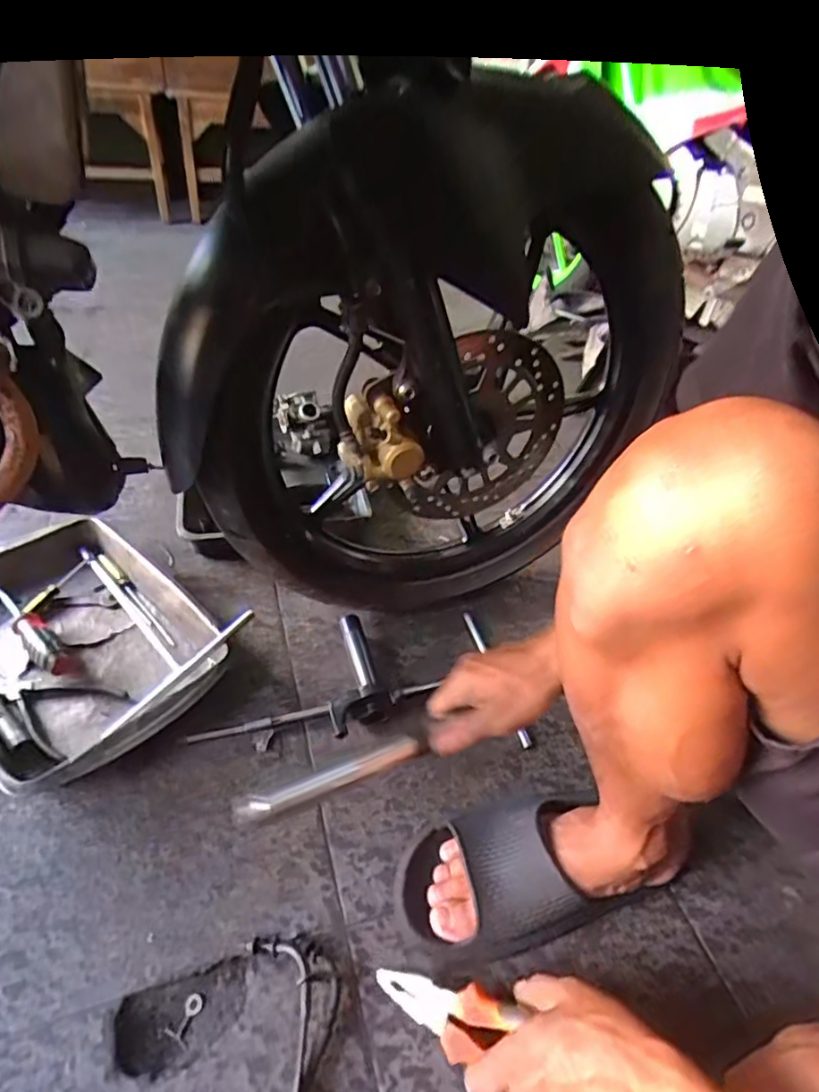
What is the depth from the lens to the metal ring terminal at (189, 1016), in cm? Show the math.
Opposite edges: (195, 992), (173, 1041)
Real size across the line of sight ≈ 4.2 cm
Size in the image = √((195 − 173)² + (1041 − 992)²) = 54 px
Focal length ≈ 590 px
Distance = focal length × real size ÷ size in the image = 590 × 4.2 ÷ 54 = 45.9 cm
